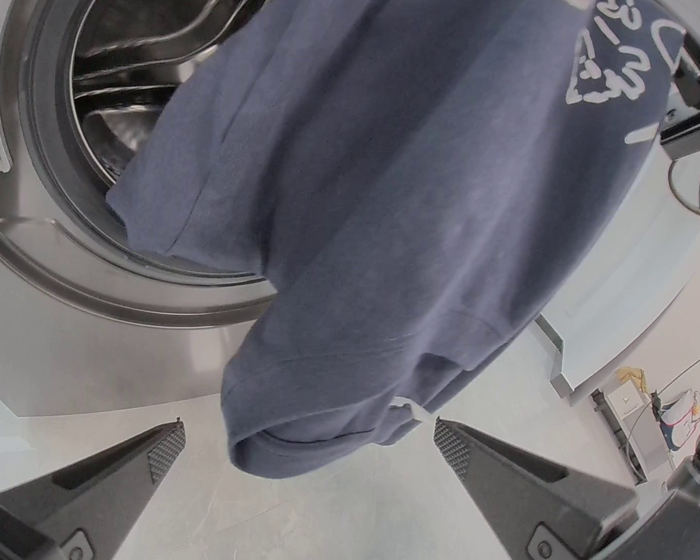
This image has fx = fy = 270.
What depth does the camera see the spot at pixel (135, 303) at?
201 mm.
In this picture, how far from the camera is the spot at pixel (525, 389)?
1174 mm.
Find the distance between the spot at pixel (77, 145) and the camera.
124 mm.
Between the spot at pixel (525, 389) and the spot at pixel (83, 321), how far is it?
1603 mm.
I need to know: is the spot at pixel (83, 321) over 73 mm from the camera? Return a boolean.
True
